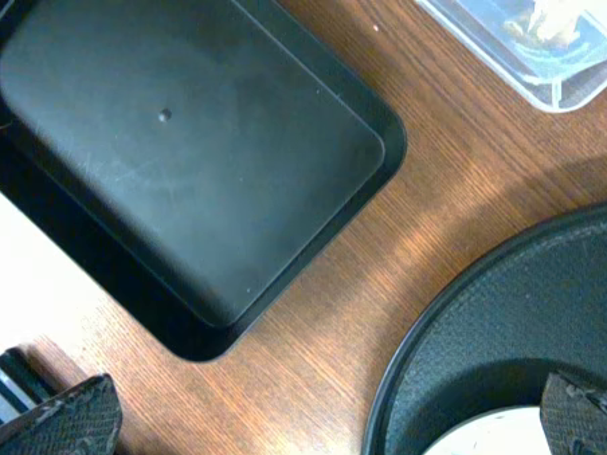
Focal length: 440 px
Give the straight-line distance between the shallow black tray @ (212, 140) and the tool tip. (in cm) about 22.3cm
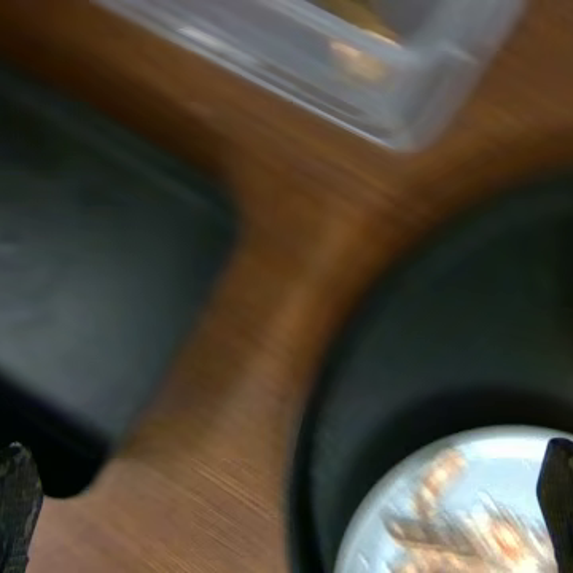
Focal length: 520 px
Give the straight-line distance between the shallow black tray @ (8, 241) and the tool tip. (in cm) about 28.7cm
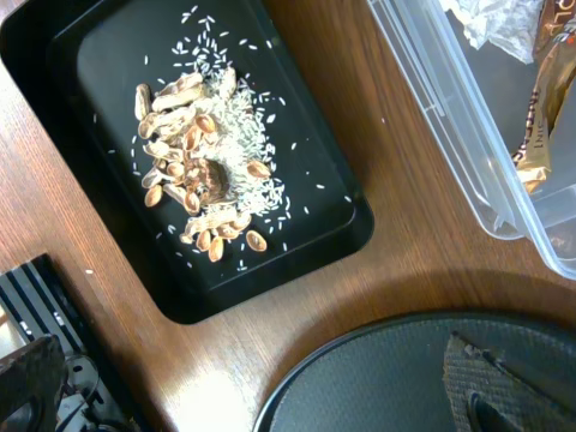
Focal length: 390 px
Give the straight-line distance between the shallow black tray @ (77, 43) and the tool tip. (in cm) about 31.3cm
